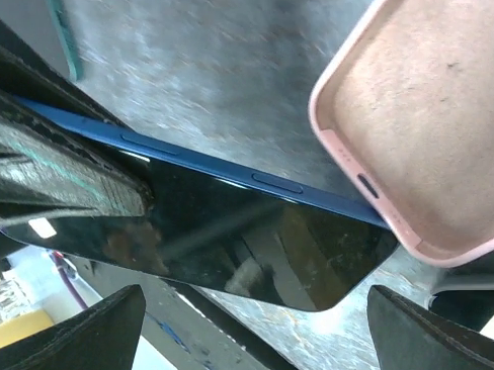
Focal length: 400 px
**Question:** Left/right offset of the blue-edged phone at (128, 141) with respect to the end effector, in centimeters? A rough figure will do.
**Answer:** 4 cm left

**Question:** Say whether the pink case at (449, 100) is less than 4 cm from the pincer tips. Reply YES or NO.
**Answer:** NO

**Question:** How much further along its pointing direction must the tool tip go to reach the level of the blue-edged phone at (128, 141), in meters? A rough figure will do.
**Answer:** ~0.02 m

